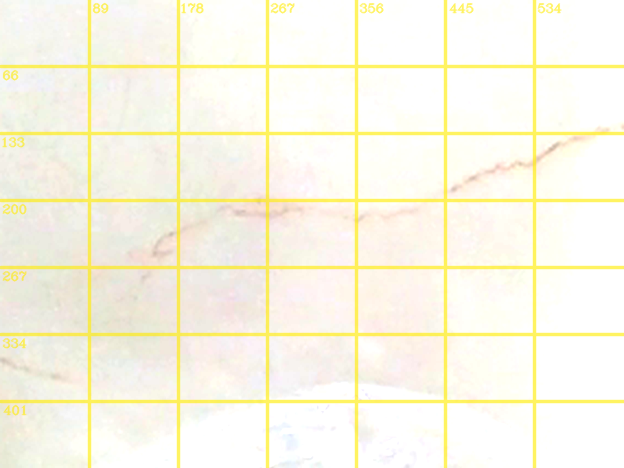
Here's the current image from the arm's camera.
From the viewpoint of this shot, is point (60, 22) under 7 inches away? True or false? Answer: true
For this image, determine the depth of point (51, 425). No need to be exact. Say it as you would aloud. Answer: four inches
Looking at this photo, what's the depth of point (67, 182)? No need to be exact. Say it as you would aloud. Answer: four inches
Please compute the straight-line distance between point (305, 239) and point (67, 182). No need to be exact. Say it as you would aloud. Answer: one inch
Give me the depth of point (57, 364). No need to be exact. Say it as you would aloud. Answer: four inches
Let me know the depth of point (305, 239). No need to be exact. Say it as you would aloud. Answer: four inches
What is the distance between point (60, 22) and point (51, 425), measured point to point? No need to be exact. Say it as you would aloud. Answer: two inches
